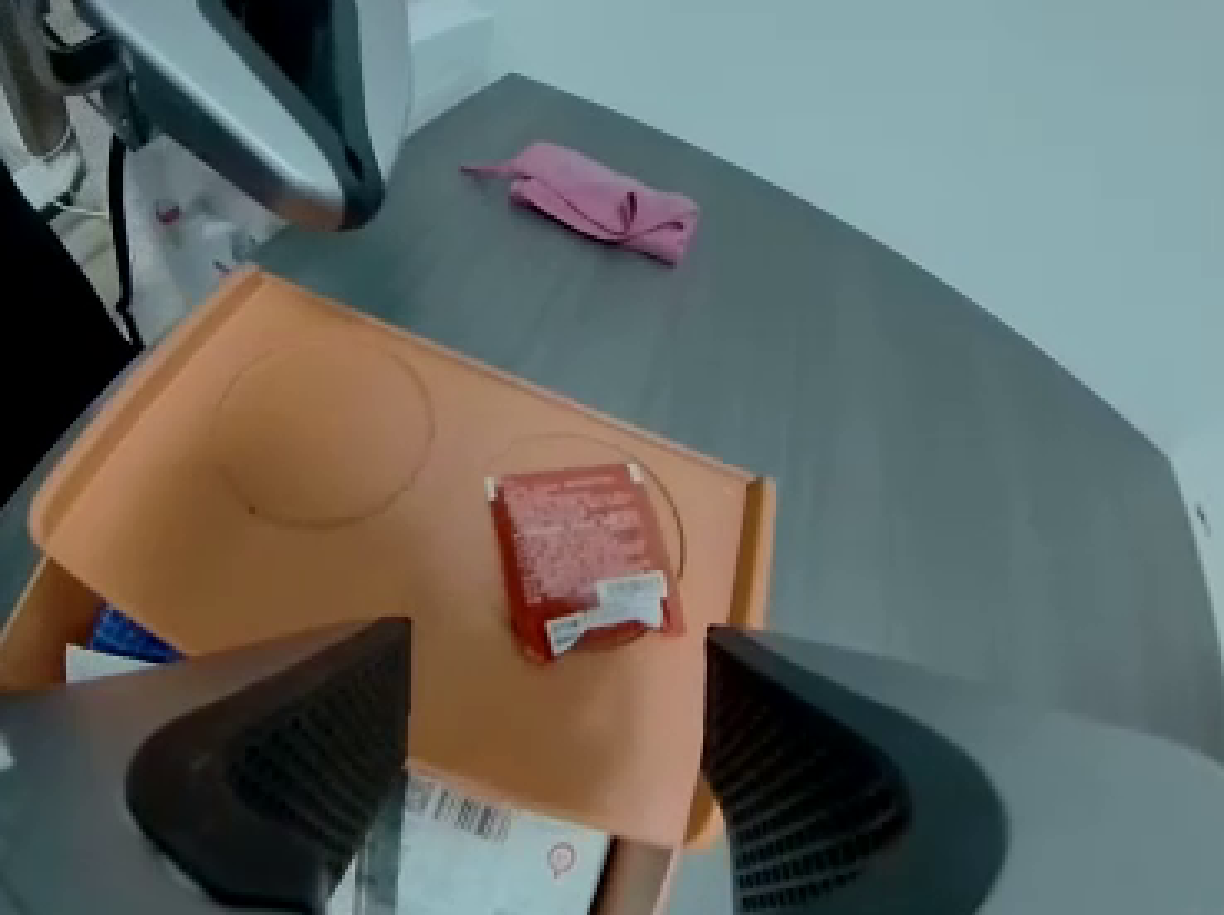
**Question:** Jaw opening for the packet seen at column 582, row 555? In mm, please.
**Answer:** Approx. 55 mm.

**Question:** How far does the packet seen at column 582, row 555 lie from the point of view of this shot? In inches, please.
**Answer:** Approx. 6.3 in.

